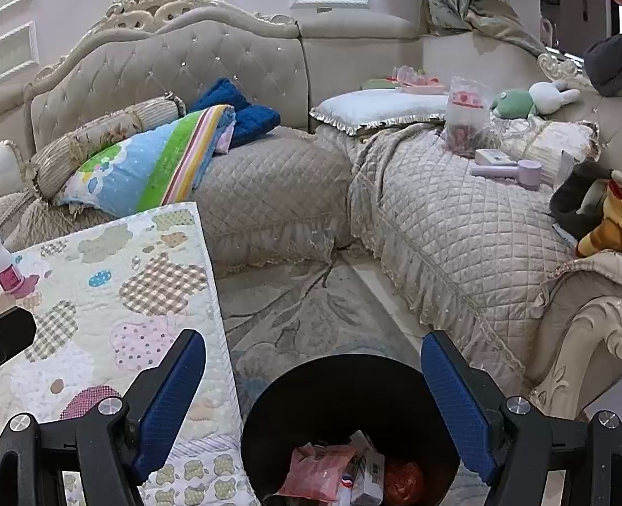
extra camera distance the surface at (572,107) compared to the pink wrapper at (319,470) ... 524 mm
beige L-shaped sofa in frame ... Yes
lens-to-quilt-covered table at (127,296) distance ... 420 mm
